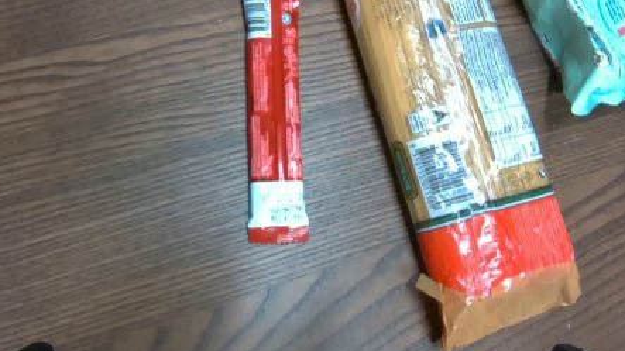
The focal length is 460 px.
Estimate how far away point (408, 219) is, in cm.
27.1
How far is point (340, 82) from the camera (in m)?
0.275
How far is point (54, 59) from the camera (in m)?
0.251
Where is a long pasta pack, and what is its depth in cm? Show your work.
Pixel: (495, 245)
Edges: (391, 151), (525, 108)
Size in pixels = sqrt((525 - 391)^2 + (151 - 108)^2) = 141 px
Physical size: about 7.9 cm
Depth = focal length * physical size / size in pixels = 460 * 7.9 / 141 = 25.8 cm
